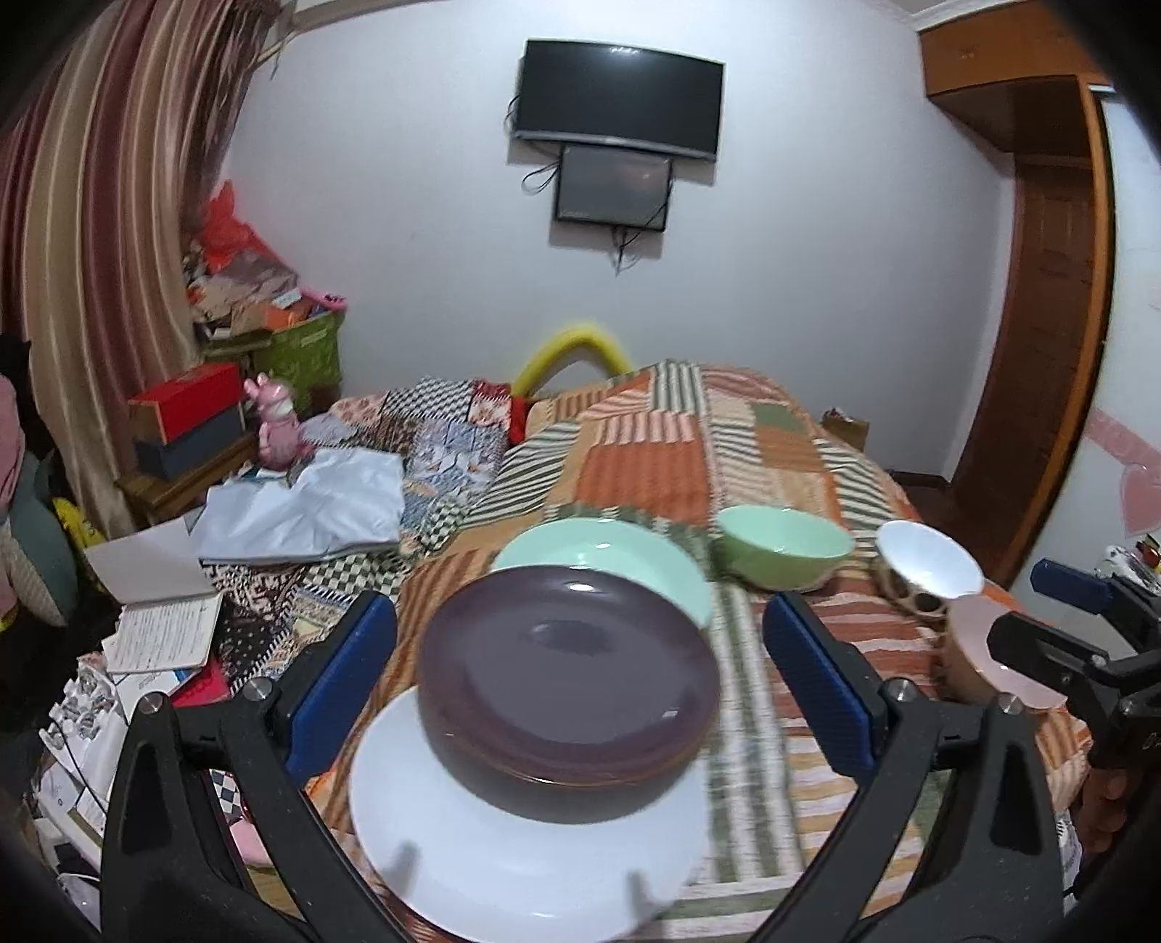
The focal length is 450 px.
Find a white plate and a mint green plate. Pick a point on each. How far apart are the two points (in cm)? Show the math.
White plate: at (433, 826), depth ≈ 16.8 cm
Mint green plate: at (618, 548), depth ≈ 42.8 cm
Offset across the image ≈ 15.8 cm
Depth offset = 42.8 - 16.8 = 26.0 cm
Total distance = √(offset across the image² + depth offset²) = √(15.8² + 26.0²) = 30.4 cm
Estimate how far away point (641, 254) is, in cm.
150.7
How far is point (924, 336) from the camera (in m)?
1.602
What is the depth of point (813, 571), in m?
0.348
